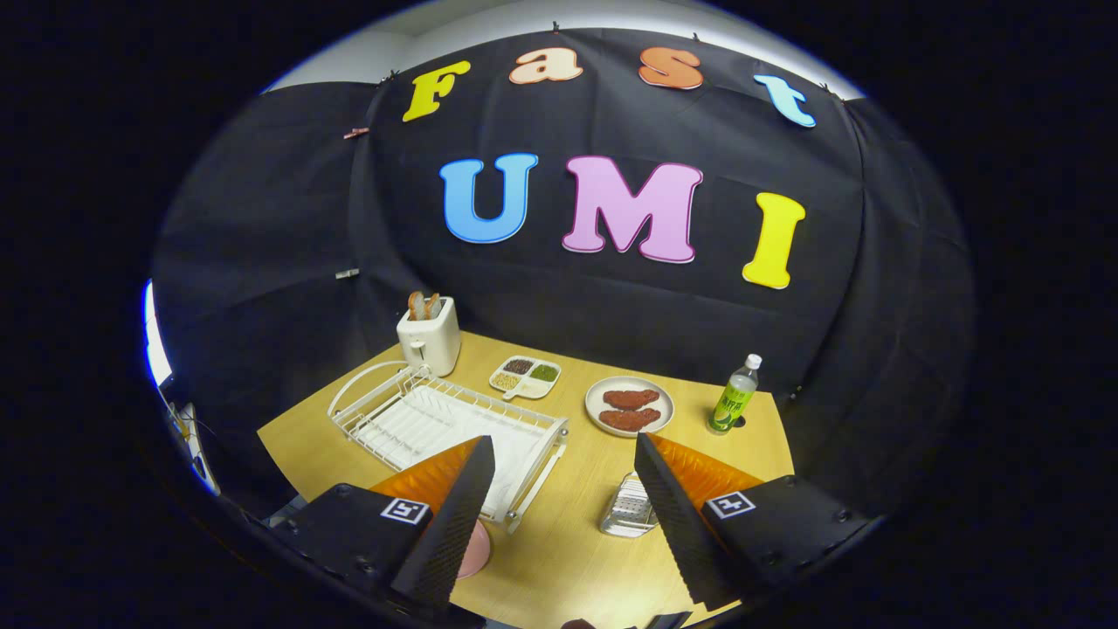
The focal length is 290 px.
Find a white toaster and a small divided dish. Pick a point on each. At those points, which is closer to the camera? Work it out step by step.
White toaster: at (429, 337), depth ~ 61.3 cm
Small divided dish: at (521, 374), depth ~ 70.6 cm
Comparison: 61.3 < 70.6
Answer: white toaster
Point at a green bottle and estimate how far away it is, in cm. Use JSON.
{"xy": [743, 378], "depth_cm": 46.2}
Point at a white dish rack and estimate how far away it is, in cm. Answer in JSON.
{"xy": [432, 413], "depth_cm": 53.7}
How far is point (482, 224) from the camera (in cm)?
78.1
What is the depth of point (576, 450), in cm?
49.1
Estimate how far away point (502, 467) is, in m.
0.426
